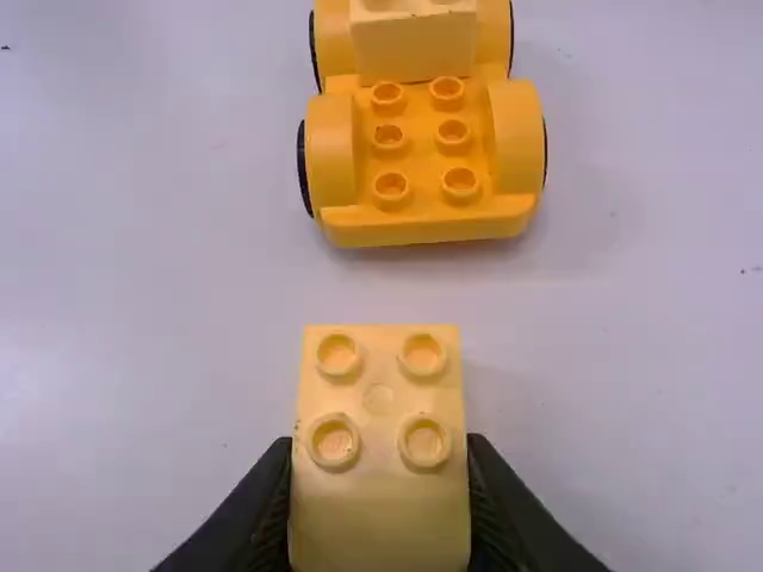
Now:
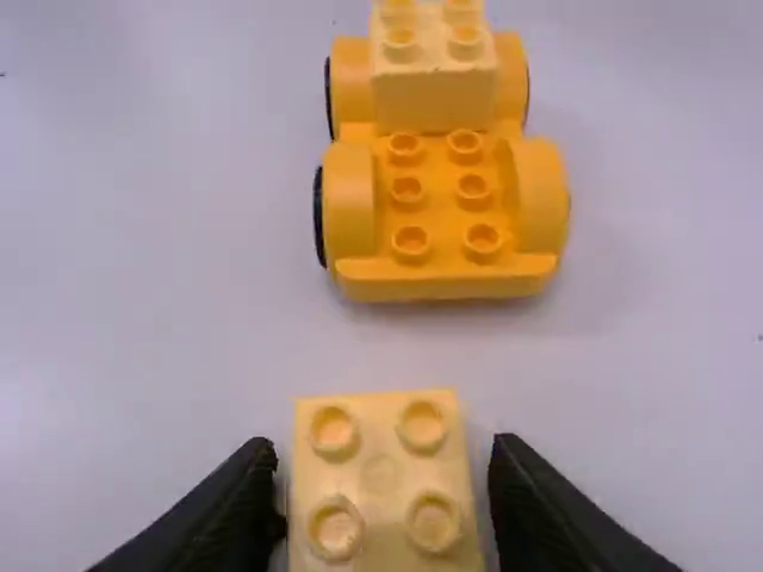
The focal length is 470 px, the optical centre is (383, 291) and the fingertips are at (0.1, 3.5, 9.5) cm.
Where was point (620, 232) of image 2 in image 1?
[608, 173]
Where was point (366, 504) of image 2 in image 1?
[365, 423]
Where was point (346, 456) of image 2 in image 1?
[349, 380]
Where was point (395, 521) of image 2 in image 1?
[390, 439]
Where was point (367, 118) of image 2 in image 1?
[351, 70]
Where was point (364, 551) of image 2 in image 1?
[360, 463]
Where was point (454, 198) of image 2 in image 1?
[434, 144]
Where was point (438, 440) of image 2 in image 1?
[436, 370]
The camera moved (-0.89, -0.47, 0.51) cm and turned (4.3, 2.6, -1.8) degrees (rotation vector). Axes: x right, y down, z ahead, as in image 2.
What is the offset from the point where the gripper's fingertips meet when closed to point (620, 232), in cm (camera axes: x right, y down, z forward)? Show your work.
Same point in image 1: (608, 173)
Lens distortion: small
Without the rotation = (608, 173) rotated by (-4.3, -2.6, 1.8) degrees = (582, 218)
Shift in x = 582 − 620 = -38 px
Pixels from centre = 582 − 383 = 199 px
Depth = (focal length × move right − pixels from centre × move ahead) / shift = (470 × (-0.89) − 199 × 0.51) / (-38) = (-418.3 − 101.49) / (-38) = -519.79 / (-38) = 13.7 cm
Right of the camera = (x − centre x) × depth / focal length = (620 − 383) × 13.7 / 470 = 6.9 cm
Down from the camera = (y − centre y) × depth / focal length = (232 − 291) × 13.7 / 470 = -1.7 cm
From the fingertips = (right, down, depth) − fingertips = (6.9, -1.7, 13.7) − (0.1, 3.5, 9.5) = (6.8, -5.2, 4.2) cm
Would closing now pinch that exact spot? no
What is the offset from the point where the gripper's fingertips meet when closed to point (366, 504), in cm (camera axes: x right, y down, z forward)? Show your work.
Same point in image 1: (365, 423)
Lens distortion: small
Without the rotation = (365, 423) rotated by (-4.3, -2.6, 1.8) degrees = (338, 461)
Shift in y = 461 − 504 = -43 px
Pixels from centre = 461 − 291 = 170 px
Depth = (focal length × move down − pixels from centre × move ahead) / shift = (470 × (-0.47) − 170 × 0.51) / (-43) = (-220.9 − 86.7) / (-43) = -307.6 / (-43) = 7.2 cm
Right of the camera = (x − centre x) × depth / focal length = (366 − 383) × 7.2 / 470 = -0.3 cm
Down from the camera = (y − centre y) × depth / focal length = (504 − 291) × 7.2 / 470 = 3.3 cm
From the fingertips = (right, down, depth) − fingertips = (-0.3, 3.3, 7.2) − (0.1, 3.5, 9.5) = (-0.4, -0.2, -2.3) cm
Would closing now pinch that exact spot? maybe
